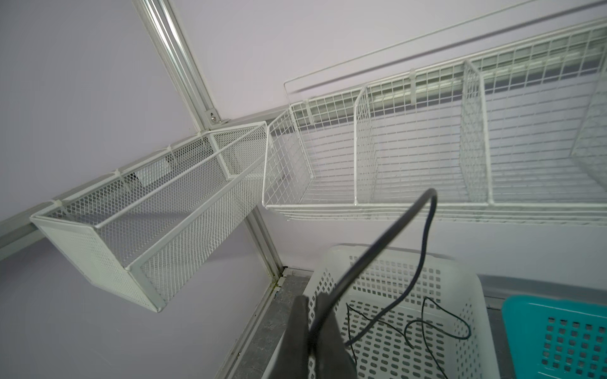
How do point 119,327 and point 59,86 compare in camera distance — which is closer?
point 59,86

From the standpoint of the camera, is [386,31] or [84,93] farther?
[84,93]

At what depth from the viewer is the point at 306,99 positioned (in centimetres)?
32.0

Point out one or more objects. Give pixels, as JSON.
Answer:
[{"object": "black cable", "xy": [378, 249]}]

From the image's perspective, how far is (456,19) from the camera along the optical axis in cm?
24.1

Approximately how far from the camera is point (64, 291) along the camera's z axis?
264 millimetres

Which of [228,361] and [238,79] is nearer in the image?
[238,79]

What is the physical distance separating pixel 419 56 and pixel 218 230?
330 millimetres

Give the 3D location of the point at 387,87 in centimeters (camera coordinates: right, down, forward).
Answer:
(10.6, -12.3, 28.2)

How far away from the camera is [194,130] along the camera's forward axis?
0.437 m

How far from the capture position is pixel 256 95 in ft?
1.275

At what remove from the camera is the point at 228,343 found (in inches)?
18.93

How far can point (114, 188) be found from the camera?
0.296 m

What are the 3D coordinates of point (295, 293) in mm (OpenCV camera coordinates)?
(-29, 244, 518)

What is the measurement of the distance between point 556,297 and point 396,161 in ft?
1.147

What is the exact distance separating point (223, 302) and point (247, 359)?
0.117 m

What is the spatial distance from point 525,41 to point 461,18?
0.066m

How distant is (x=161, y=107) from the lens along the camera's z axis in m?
0.381
